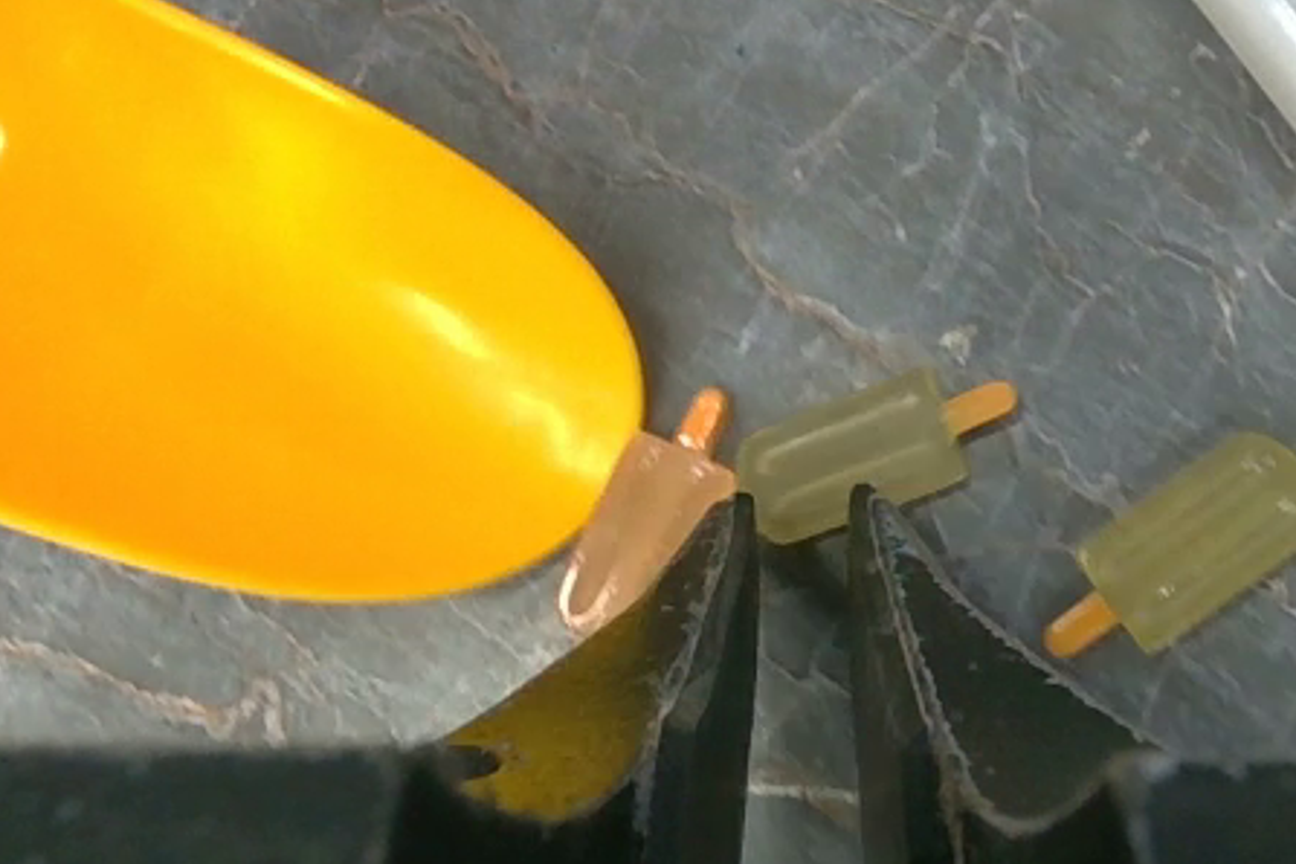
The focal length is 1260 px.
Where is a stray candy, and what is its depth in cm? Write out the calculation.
Location: (1207, 537)
Edge pixels: (1137, 501), (1215, 613)
Span in pixels = sqrt((1215 - 1137)^2 + (613 - 501)^2) = 136 px
Physical span ≈ 1.5 cm
Depth = focal length * physical span / span in pixels = 1260 * 1.5 / 136 = 13.9 cm
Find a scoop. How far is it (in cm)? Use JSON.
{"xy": [30, 262], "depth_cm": 14.4}
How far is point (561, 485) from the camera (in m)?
0.159
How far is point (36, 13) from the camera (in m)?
0.130
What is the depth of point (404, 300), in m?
0.155
